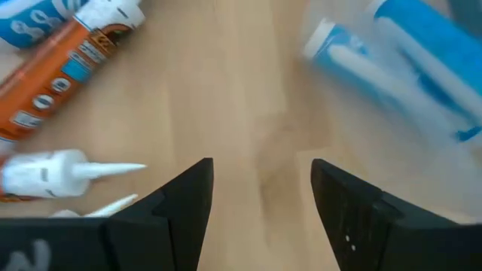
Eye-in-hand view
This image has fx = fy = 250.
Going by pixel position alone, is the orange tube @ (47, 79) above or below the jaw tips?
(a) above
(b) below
(a)
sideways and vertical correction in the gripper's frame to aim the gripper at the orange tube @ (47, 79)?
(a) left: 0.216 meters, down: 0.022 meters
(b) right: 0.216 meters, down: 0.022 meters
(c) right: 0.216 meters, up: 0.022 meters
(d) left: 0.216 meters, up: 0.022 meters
(d)
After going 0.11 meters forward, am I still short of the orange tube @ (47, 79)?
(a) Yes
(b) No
(a)
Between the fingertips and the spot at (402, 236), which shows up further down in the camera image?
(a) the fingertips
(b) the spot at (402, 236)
(b)
